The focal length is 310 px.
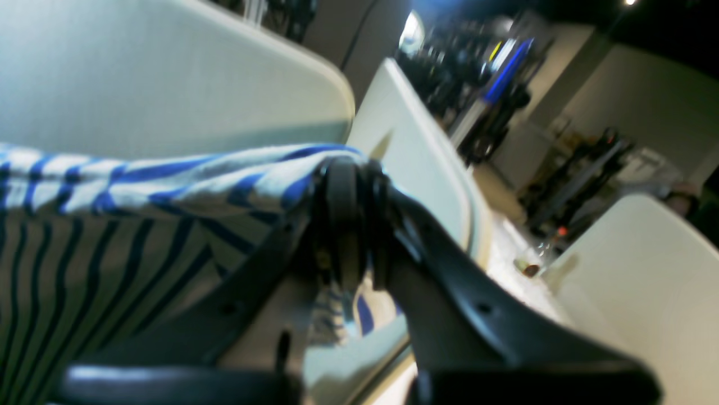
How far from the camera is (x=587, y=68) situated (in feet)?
13.52

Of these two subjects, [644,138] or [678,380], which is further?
[644,138]

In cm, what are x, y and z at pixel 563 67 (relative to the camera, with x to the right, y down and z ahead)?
(279.1, -185.9, 421.1)

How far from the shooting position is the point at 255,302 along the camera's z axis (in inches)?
2.40

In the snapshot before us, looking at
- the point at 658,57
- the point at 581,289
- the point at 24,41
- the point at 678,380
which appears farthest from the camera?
the point at 658,57

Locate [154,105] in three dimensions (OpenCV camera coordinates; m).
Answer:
(-0.246, -0.116, 0.366)

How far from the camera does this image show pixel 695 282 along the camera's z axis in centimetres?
83.1

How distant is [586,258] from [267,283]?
1.36 metres

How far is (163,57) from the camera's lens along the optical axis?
342 mm

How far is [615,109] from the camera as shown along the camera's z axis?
12.775 feet

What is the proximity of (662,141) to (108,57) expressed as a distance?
5.03 m

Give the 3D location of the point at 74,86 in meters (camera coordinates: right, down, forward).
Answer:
(-0.320, -0.130, 0.339)

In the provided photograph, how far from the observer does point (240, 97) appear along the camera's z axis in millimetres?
379

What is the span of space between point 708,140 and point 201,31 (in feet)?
16.31

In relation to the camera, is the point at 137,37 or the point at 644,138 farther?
the point at 644,138

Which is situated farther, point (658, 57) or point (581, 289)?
point (658, 57)

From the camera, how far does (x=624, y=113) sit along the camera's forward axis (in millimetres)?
3833

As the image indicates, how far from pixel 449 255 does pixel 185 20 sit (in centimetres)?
39.1

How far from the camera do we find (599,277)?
1063 mm

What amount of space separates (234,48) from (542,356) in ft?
1.32

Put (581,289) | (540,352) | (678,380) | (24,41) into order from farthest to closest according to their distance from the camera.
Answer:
(581,289)
(678,380)
(24,41)
(540,352)

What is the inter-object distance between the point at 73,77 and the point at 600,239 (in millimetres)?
1412

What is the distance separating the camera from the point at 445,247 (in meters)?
0.07
